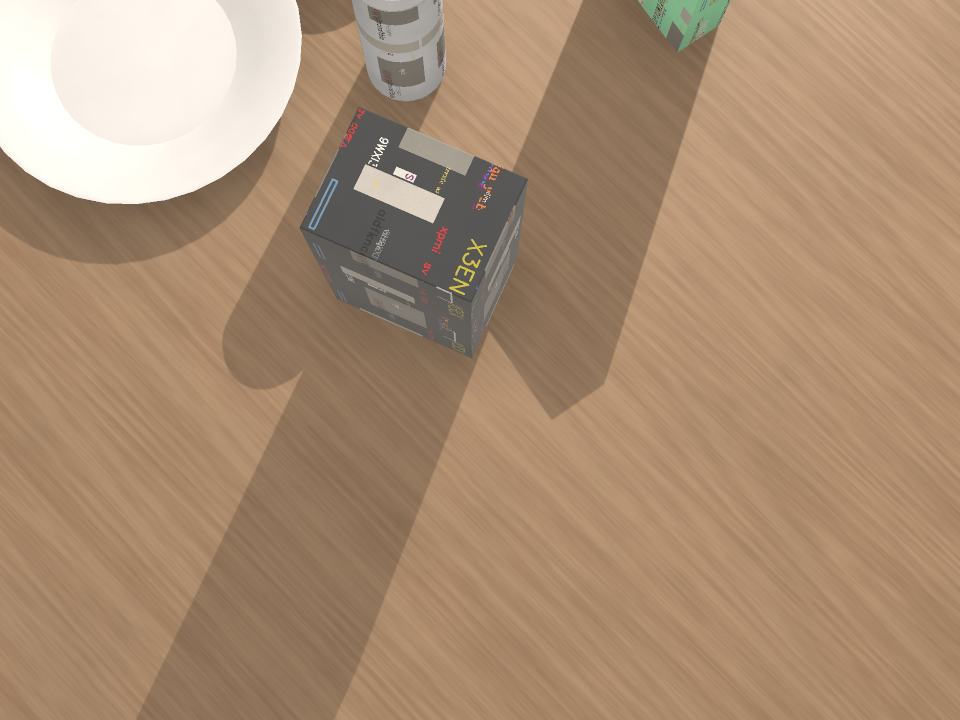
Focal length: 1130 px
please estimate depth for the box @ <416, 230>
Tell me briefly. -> From the lens, the box @ <416, 230> is about 57.1 cm away.
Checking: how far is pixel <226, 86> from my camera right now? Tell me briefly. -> The camera is separated from pixel <226, 86> by 75.1 cm.
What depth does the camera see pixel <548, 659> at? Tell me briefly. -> Looking through the camera, pixel <548, 659> is about 69.2 cm away.
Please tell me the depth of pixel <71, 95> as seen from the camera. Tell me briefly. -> The camera is separated from pixel <71, 95> by 74.9 cm.
